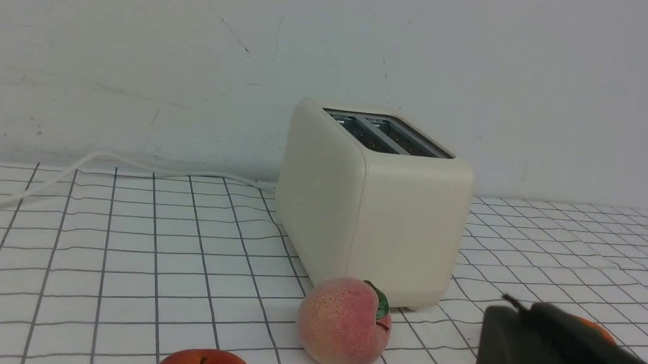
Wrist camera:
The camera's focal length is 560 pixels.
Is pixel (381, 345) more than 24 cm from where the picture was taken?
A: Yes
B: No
A
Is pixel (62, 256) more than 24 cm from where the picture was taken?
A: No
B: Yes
B
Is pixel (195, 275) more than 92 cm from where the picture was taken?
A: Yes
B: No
B
